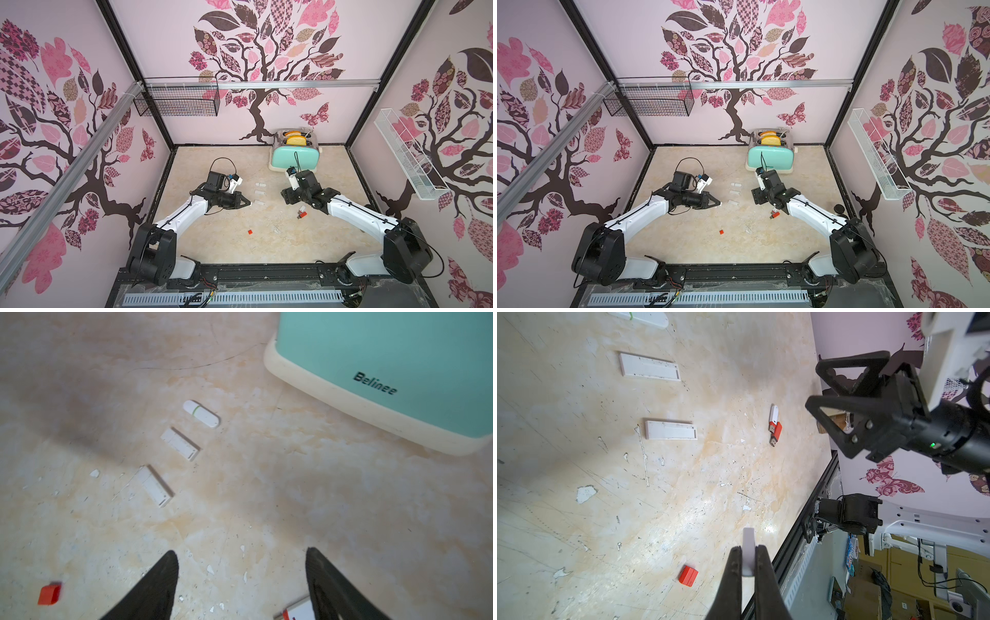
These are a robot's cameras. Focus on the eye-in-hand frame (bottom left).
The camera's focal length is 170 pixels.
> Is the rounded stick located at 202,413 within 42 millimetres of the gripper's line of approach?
No.
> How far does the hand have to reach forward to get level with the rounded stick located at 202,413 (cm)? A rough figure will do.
19 centimetres.
